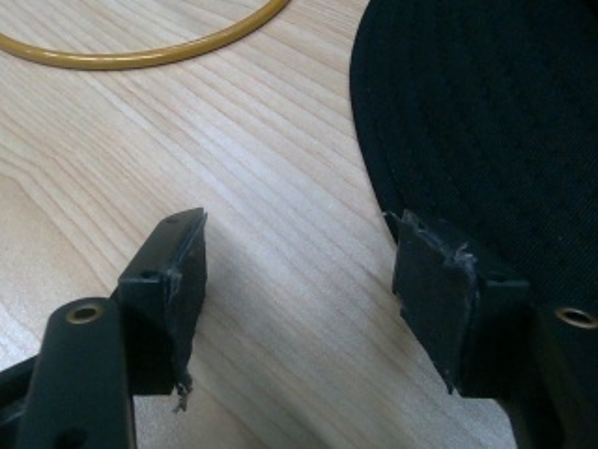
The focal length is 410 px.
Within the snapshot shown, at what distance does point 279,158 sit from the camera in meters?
0.133

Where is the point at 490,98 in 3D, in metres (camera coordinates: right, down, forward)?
(0.058, -0.039, 0.129)

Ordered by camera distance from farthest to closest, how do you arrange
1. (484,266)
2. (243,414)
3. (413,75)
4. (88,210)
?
1. (413,75)
2. (88,210)
3. (243,414)
4. (484,266)

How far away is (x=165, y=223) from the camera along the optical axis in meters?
0.087

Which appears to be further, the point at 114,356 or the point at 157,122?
the point at 157,122

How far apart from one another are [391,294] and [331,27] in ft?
0.383

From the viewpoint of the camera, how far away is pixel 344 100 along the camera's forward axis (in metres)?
0.149

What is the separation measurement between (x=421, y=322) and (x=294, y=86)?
0.329 feet

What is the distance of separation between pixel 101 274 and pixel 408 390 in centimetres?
8.5

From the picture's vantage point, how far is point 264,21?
0.552 feet

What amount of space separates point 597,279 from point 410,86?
0.252 ft

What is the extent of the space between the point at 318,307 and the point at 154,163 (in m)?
0.070

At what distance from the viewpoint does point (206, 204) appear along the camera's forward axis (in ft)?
0.400

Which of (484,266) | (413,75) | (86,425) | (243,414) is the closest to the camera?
(86,425)

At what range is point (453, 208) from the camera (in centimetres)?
11.7

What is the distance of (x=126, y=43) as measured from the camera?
0.157m

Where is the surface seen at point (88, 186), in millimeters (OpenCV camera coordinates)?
(-66, -12, 122)

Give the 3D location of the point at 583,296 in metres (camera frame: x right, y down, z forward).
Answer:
(0.063, 0.016, 0.096)

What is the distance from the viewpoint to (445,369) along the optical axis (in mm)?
77

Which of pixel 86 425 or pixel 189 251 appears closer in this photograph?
pixel 86 425

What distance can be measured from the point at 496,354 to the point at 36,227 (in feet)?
0.395

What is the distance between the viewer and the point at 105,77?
147 mm

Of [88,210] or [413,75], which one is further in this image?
[413,75]
